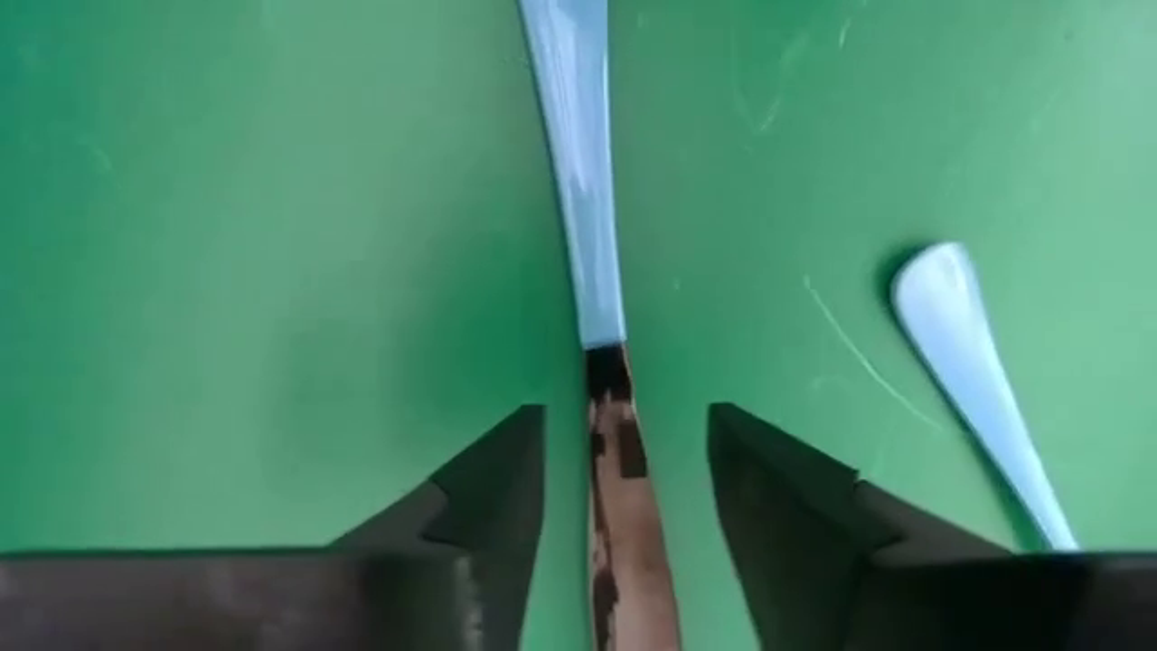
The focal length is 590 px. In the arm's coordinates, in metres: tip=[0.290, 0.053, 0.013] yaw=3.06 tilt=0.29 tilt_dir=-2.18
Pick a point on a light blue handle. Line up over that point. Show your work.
Light blue handle: at (937, 301)
Going straight down, the gripper lands at: (625, 420)
Offset right in the picture ≈ 0.068 m
Offset up in the picture ≈ 0.024 m
Picture right, in the arm's axes = (cos(yaw), sin(yaw)) = (cos(3.06), sin(3.06)) = (-0.997, 0.082)
Picture up, in the arm's axes = (-sin(yaw), cos(yaw)) = (-0.082, -0.997)
Move = offset right · picture right + offset up · picture up = 0.068 · (-0.997, 0.082) + 0.024 · (-0.082, -0.997) = (-0.070, -0.018) m
New position = tip + move = (0.290, 0.053) + (-0.070, -0.018) = (0.220, 0.035) m
Length of the move = √((-0.070)² + (-0.018)²) = 0.072 m
Lined up to begin with (within 0.02 m)? 0.072 ≥ 0.02, so no
